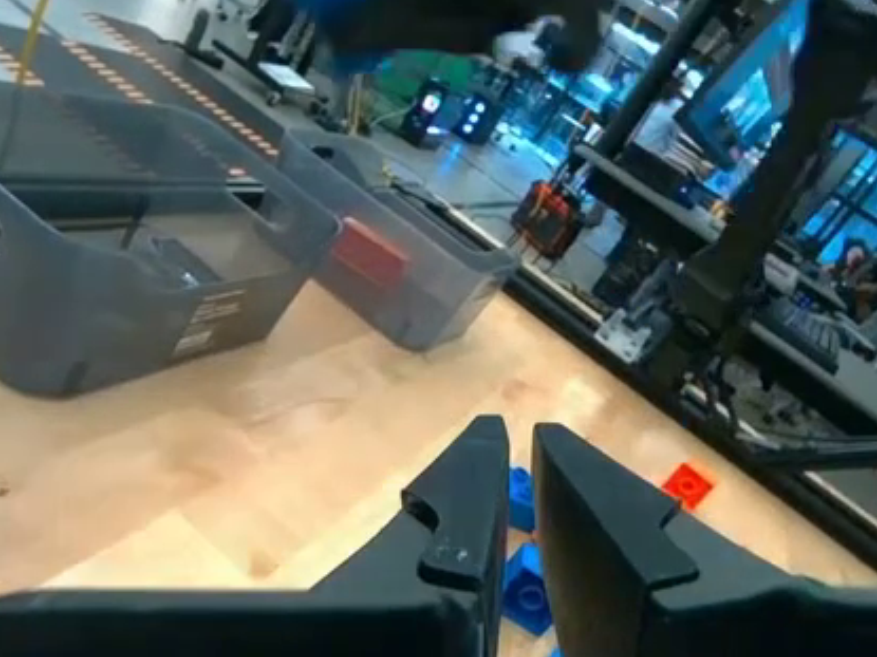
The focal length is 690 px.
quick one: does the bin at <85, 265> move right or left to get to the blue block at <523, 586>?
right
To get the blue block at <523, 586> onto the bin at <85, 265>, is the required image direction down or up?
up
